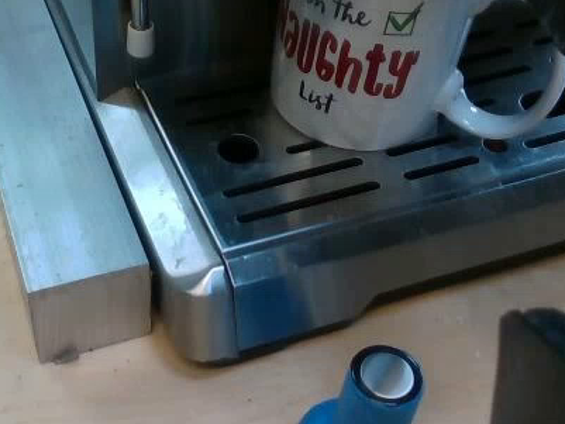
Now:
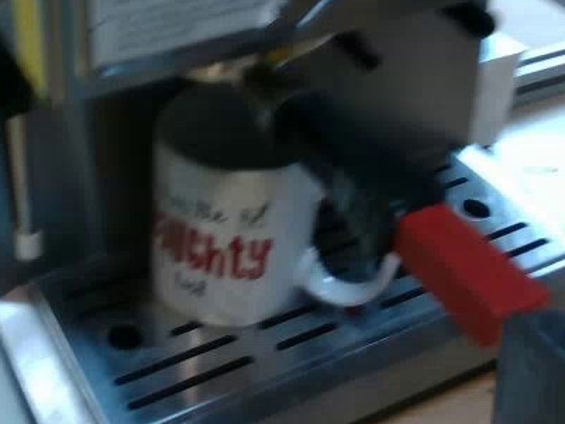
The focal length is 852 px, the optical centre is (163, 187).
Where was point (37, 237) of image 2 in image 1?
[149, 33]
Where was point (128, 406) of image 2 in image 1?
[239, 218]
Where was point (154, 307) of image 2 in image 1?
[270, 122]
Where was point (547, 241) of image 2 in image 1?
out of view
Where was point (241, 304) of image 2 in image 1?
[371, 126]
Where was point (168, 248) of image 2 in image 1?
[295, 55]
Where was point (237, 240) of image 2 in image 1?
[377, 49]
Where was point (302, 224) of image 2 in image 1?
[454, 39]
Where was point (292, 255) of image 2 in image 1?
[437, 75]
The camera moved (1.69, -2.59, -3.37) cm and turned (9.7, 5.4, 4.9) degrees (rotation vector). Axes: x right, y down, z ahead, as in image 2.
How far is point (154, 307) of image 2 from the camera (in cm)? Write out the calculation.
In image 1: (270, 122)
Lens distortion: small
With the camera's turn undone = (270, 122) rotated by (-9.7, -5.4, -4.9) degrees = (189, 261)
Disparity in y = 261 - 307 = -46 px
Pixels from centre = 261 - 187 = 74 px
Depth = (focal length * move down - pixels from centre * move ahead) / disparity = (852 * (-2.59) - 74 * (-3.37)) / (-46) = (-2206.68 - (-249.38)) / (-46) = -1957.3 / (-46) = 42.5 cm
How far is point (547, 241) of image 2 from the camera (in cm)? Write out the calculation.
In image 1: out of view, so can't triangulate
Estimated depth: about 47.3 cm
